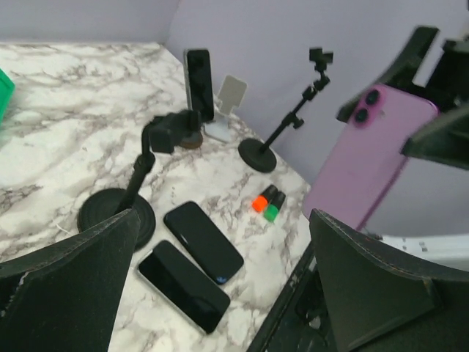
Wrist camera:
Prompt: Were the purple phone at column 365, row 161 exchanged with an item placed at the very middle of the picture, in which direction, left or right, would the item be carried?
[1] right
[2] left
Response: 1

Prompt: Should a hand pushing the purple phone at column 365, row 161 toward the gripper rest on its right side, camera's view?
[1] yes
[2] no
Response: 1

